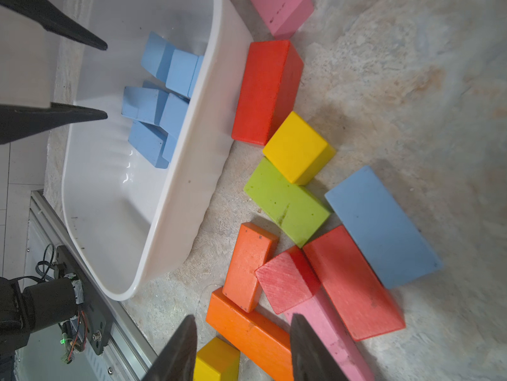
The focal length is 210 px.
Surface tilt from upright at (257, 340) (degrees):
88 degrees
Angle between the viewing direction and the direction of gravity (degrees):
30 degrees
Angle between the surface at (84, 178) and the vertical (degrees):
8 degrees
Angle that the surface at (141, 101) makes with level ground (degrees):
2 degrees
